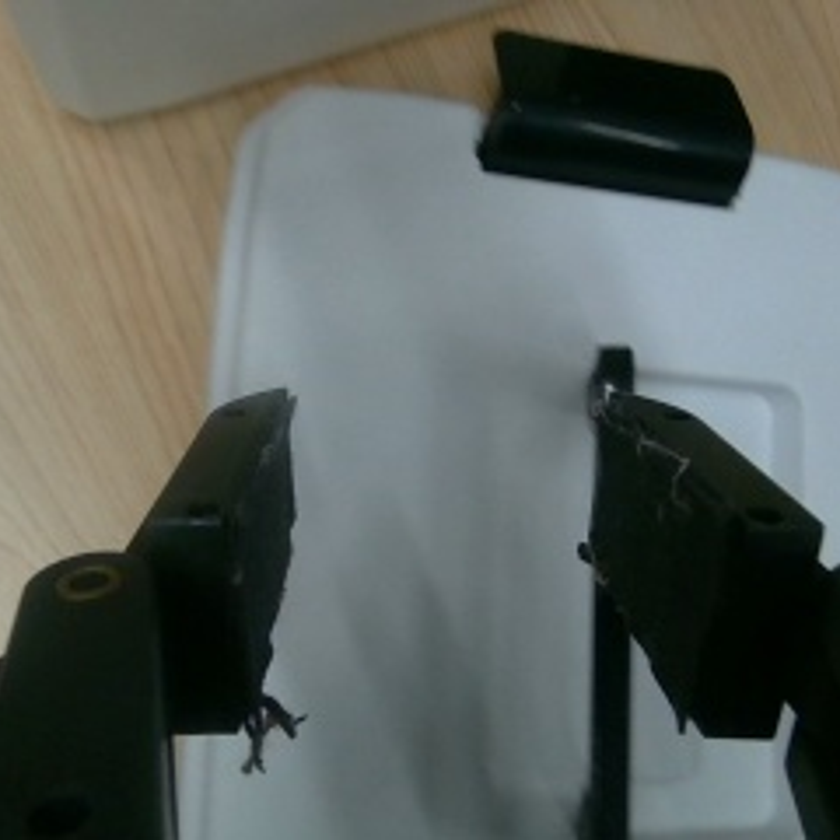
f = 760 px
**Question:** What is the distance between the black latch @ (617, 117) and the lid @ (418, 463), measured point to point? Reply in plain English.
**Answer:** 9.3 cm

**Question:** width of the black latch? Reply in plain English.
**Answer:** Roughly 3.4 cm.

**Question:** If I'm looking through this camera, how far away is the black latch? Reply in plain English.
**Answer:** Maybe 17.7 cm.

